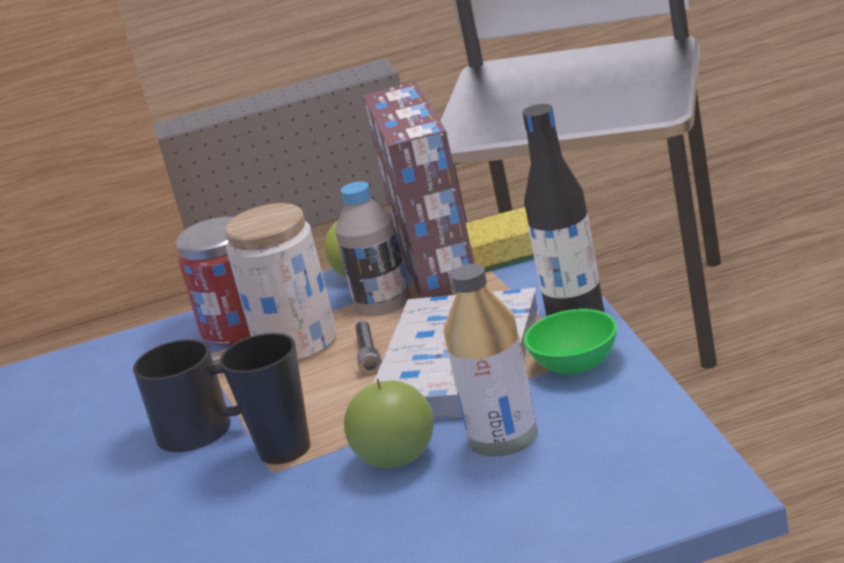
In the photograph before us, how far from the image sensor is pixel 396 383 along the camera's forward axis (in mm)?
1503

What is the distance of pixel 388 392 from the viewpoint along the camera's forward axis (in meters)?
1.49

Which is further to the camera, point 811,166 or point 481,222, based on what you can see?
point 811,166

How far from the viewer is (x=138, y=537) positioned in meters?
1.50

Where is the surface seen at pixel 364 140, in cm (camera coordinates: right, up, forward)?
(-12.8, 31.3, 367.8)

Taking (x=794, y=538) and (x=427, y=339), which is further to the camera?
(x=794, y=538)

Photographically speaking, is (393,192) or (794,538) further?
(794,538)

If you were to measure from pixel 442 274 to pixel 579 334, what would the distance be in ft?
0.62

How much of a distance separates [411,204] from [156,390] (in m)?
0.33

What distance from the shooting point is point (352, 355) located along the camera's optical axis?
1.73 meters

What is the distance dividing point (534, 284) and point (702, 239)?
5.095 feet

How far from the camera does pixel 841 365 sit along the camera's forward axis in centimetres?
275.8

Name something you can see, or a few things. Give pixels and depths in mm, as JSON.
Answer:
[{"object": "mug", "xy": [183, 397], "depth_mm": 1594}, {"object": "bowl", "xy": [571, 340], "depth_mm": 1639}]

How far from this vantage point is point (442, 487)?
1471mm

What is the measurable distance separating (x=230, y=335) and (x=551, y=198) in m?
0.41

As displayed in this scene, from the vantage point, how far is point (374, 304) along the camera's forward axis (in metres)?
1.79

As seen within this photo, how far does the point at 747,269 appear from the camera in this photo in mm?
3126

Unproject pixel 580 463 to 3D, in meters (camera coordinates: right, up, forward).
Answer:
(0.140, -0.160, 1.461)
